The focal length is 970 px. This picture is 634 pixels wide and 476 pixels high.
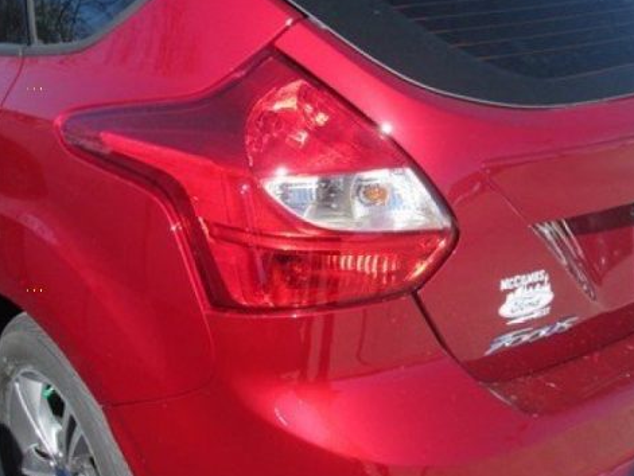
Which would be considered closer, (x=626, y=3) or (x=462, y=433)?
(x=462, y=433)

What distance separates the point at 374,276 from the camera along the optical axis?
63.1 inches

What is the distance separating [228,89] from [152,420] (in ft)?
2.00

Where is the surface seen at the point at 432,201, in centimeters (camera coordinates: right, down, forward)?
(19, -6, 161)

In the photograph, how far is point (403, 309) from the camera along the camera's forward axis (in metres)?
1.62

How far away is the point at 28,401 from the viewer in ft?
7.48

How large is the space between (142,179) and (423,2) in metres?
0.62

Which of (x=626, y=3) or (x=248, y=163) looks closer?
(x=248, y=163)

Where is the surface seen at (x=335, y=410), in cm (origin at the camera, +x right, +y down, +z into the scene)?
(3, 28, 159)

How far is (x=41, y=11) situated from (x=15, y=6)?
0.44ft

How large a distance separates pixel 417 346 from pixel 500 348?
182mm

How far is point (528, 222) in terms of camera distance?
1.69 m

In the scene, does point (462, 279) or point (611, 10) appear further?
point (611, 10)

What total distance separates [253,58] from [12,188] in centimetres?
68

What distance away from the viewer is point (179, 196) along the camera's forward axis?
1.62 metres

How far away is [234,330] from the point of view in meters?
1.60

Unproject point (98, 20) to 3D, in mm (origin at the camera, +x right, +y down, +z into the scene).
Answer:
(-439, -438, 1944)

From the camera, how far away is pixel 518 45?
184 cm

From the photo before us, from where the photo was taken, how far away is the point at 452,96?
166 cm

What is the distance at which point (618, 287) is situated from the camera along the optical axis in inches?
74.7

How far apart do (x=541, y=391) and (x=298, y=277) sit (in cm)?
51
